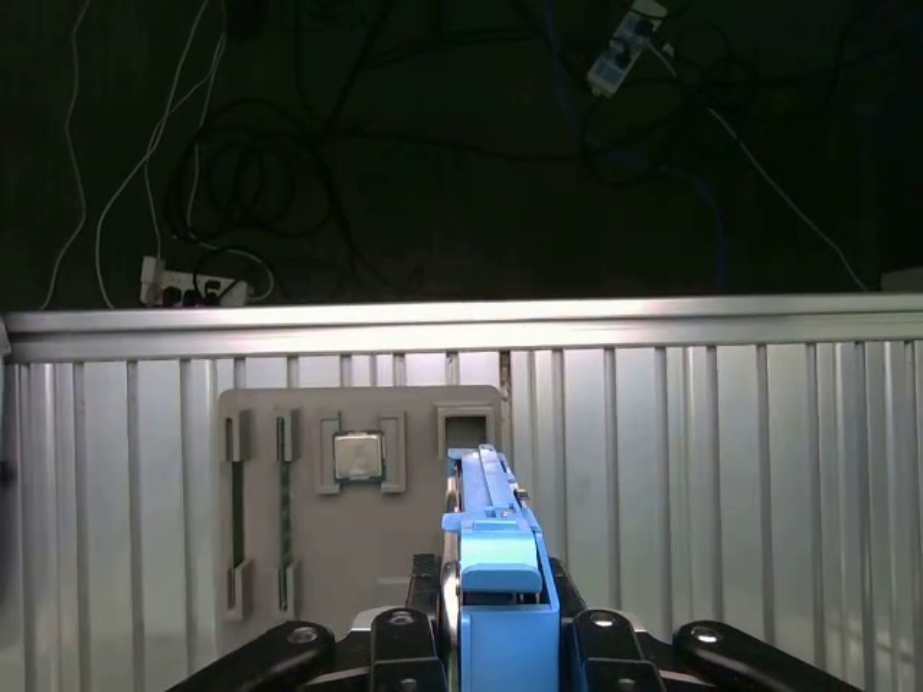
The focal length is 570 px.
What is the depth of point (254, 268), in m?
1.253
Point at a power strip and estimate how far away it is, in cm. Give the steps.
Pixel: (165, 289)
Edges: (142, 281), (244, 281)
Size in the image = 244 - 142 = 102 px
Real size ≈ 21.4 cm
Distance = focal length × real size / size in the image = 570 × 21.4 / 102 = 119.6 cm
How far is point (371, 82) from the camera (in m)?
1.254
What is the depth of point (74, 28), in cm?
125.6
